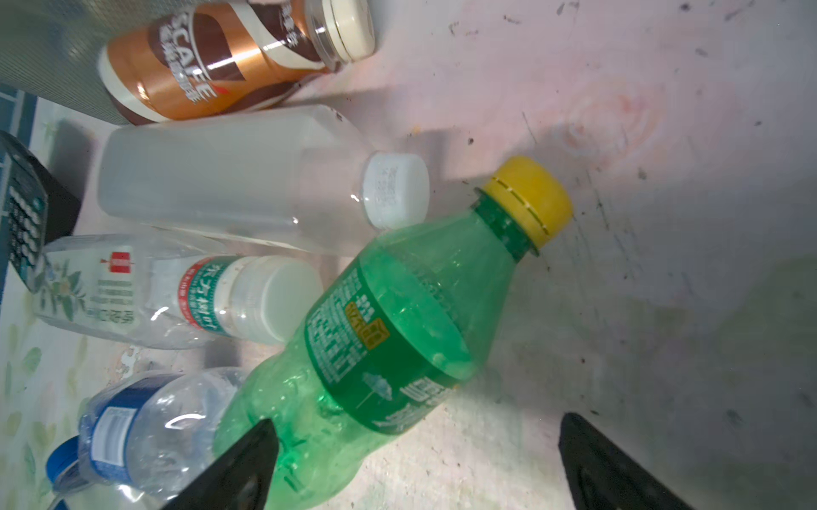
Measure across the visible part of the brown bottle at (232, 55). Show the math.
Actual size ≈ 16.3 cm
Edge pixels: (100, 74), (373, 37)
Size in pixels = √((373 - 100)² + (74 - 37)²) = 275 px
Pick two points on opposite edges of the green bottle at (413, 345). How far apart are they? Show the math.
Actual size ≈ 5.3 cm
Edge pixels: (338, 278), (458, 386)
Size in pixels = √((458 - 338)² + (386 - 278)²) = 161 px
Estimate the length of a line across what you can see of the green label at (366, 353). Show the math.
Actual size ≈ 5.2 cm
Edge pixels: (320, 300), (422, 418)
Size in pixels = √((422 - 320)² + (418 - 300)²) = 156 px
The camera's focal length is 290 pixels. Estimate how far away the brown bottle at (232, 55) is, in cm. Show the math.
Distance = focal length × actual size / size in pixels = 290 × 16.3 / 275 = 17.2 cm
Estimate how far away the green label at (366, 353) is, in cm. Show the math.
Distance = focal length × actual size / size in pixels = 290 × 5.2 / 156 = 9.7 cm
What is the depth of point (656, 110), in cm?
11.8
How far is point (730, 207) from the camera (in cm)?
10.6
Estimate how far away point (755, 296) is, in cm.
10.1
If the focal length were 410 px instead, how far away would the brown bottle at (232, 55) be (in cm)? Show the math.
Distance = focal length × actual size / size in pixels = 410 × 16.3 / 275 = 24.3 cm
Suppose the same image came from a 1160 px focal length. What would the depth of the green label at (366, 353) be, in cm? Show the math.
Distance = focal length × actual size / size in pixels = 1160 × 5.2 / 156 = 38.7 cm
